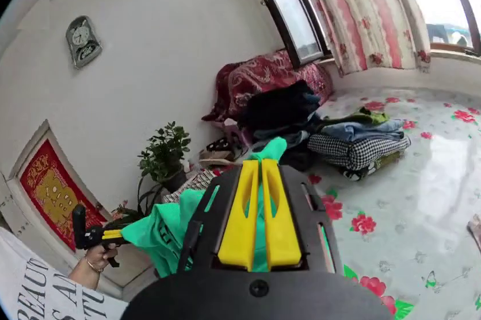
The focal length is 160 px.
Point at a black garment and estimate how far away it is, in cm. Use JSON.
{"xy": [289, 105], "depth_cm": 68.7}
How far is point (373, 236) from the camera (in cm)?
38.2
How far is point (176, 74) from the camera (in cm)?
121.0
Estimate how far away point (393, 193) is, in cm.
45.2
